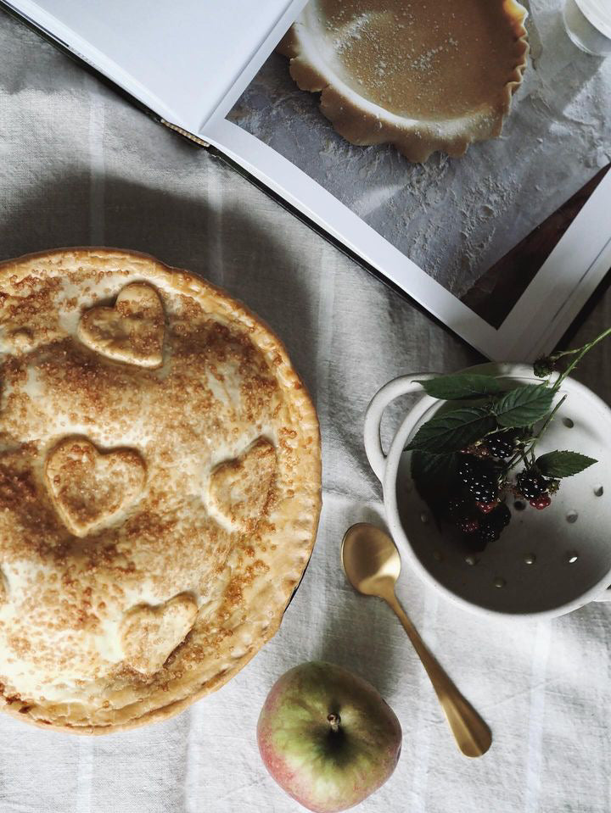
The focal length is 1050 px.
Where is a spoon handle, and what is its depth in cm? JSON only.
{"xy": [448, 693], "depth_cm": 59.2}
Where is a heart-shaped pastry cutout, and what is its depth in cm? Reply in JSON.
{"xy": [92, 483], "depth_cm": 51.7}
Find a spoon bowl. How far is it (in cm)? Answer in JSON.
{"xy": [369, 559], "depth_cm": 58.7}
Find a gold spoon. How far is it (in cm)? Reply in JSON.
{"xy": [379, 581], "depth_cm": 59.0}
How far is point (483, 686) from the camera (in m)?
0.598
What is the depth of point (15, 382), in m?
0.512
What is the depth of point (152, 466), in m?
0.527
